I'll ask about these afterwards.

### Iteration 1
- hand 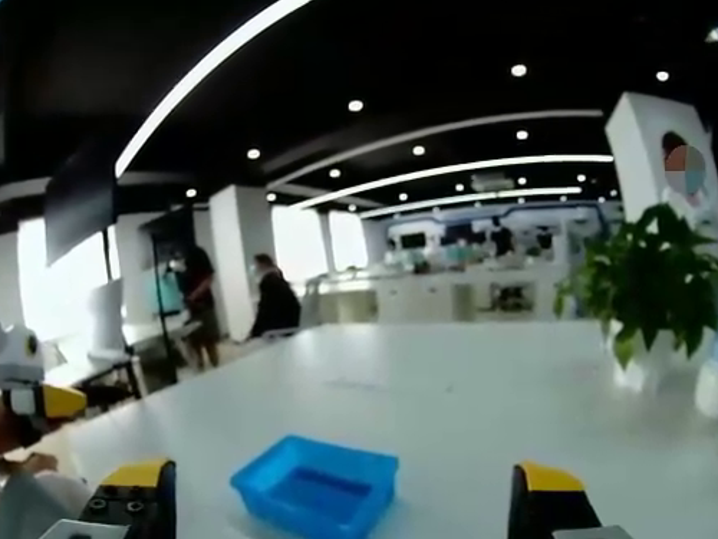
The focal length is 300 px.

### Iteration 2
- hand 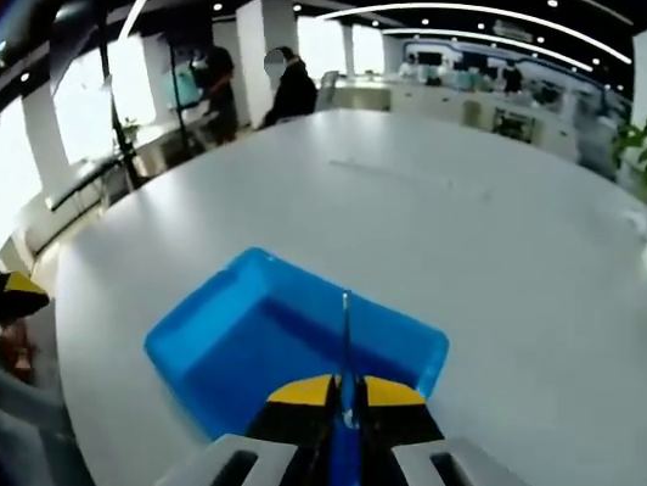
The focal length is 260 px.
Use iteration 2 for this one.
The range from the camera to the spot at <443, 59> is three hundred thirty-nine centimetres.
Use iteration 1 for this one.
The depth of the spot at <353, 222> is four hundred ninety-three centimetres.
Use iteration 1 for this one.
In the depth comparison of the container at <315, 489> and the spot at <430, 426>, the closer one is the container at <315, 489>.
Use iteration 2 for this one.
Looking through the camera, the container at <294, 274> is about nineteen centimetres away.
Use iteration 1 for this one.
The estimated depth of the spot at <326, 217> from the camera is four hundred seventy-four centimetres.
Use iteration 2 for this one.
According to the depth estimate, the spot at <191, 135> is one hundred eighty-four centimetres from the camera.
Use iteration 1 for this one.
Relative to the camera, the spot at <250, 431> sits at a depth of forty-seven centimetres.
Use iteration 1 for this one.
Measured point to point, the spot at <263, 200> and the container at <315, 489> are four hundred seventeen centimetres apart.
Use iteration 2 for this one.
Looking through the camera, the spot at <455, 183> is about thirty-nine centimetres away.
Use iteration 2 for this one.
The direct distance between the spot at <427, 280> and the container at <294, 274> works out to thirteen centimetres.
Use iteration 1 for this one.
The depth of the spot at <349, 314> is three hundred sixty centimetres.
